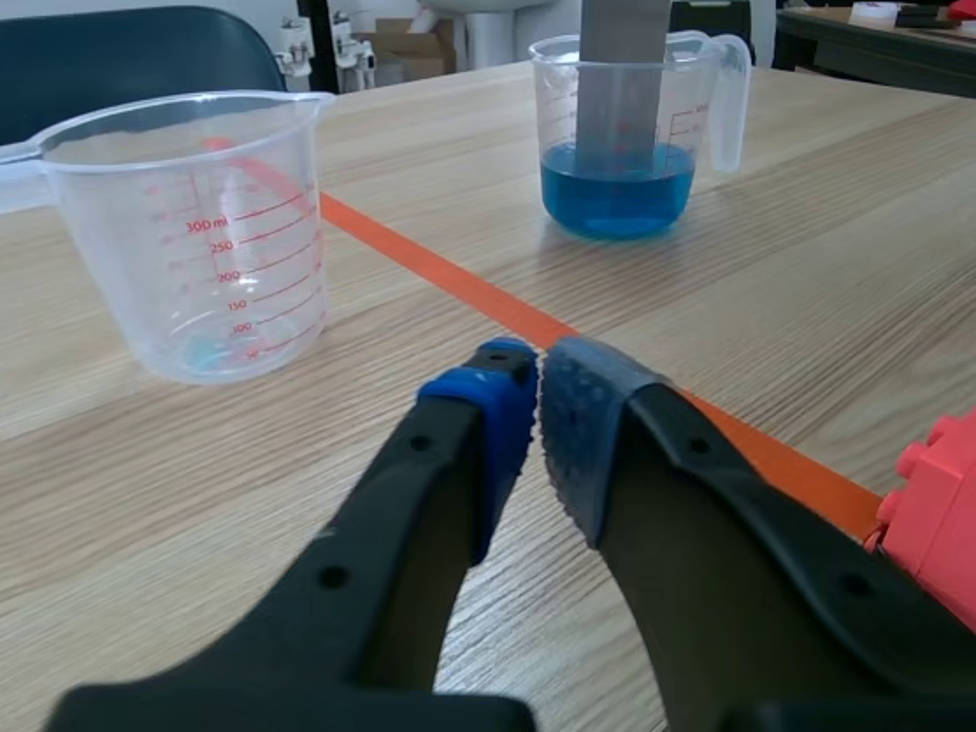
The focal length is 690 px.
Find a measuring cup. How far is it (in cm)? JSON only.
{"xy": [183, 195], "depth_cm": 19.9}
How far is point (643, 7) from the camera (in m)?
0.301
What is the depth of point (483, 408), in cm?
11.4
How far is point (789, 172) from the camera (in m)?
0.433
